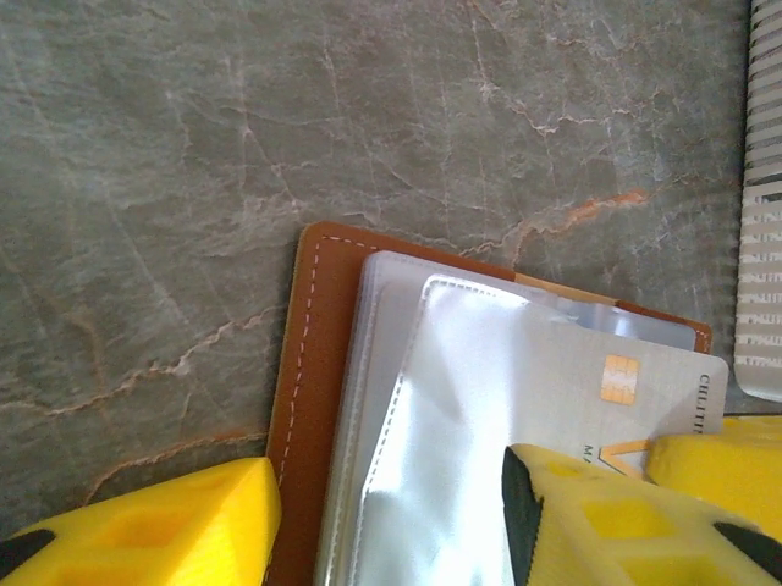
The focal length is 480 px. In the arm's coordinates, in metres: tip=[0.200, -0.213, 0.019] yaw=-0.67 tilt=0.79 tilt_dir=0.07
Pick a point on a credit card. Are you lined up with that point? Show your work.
Credit card: at (666, 388)
Going straight down, the gripper lands at: (386, 469)
Offset right in the image ~ 0.065 m
Offset up in the image ~ 0.012 m
Image right, in the arm's axes = (cos(yaw), sin(yaw)) = (cos(-0.67), sin(-0.67)) = (0.784, -0.621)
Image up, in the arm's axes = (-sin(yaw), cos(yaw)) = (0.621, 0.784)
Move = offset right * image right + offset up * image up = 0.065 * (0.784, -0.621) + 0.012 * (0.621, 0.784) = (0.058, -0.031) m
New position = tip + move = (0.200, -0.213) + (0.058, -0.031) = (0.258, -0.244) m
Length of the move = sqrt(0.058**2 + (-0.031)**2) = 0.066 m
Lined up (within 0.02 m)? 0.066 >= 0.02, so no
